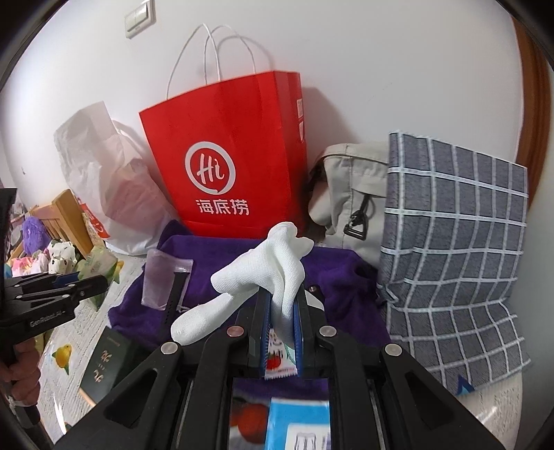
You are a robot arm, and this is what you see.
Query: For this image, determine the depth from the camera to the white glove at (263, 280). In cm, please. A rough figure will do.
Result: I'd say 11 cm.
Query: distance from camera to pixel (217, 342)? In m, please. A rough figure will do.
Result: 0.07 m, roughly.
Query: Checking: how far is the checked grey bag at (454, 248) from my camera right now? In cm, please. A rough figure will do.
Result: The camera is 19 cm from the checked grey bag at (454, 248).
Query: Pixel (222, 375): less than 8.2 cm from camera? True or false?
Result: true
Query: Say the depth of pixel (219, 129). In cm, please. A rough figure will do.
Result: The depth is 24 cm.
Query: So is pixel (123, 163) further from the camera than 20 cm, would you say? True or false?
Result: true
